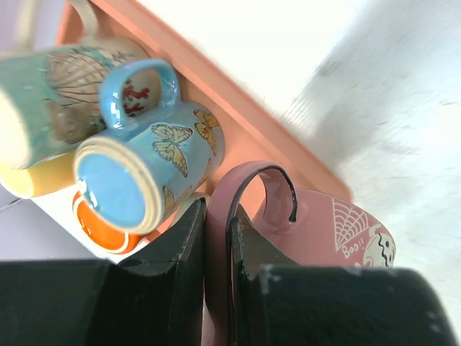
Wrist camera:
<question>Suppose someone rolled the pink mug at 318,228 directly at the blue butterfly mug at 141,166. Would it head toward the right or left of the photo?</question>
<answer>Left.</answer>
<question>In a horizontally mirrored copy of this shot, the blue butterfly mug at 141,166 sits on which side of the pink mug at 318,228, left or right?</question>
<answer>Right.</answer>
